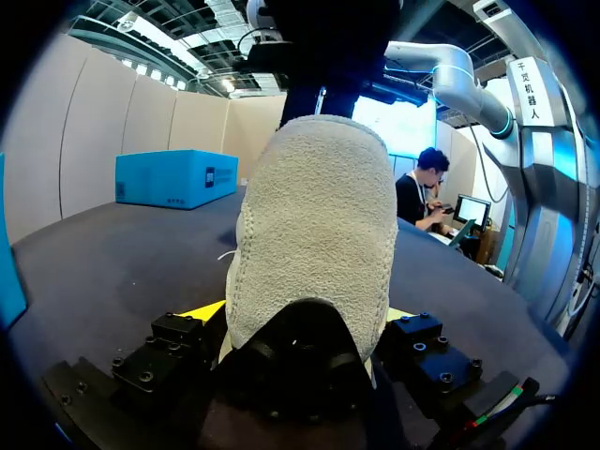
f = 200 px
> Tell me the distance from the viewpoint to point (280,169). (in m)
around 0.069 m
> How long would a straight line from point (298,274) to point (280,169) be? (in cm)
around 3.7 cm
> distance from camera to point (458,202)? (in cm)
around 193.7 cm
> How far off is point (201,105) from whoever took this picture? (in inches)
around 81.1 in
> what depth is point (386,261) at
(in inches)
around 2.6 in
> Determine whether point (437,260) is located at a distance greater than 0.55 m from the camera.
no
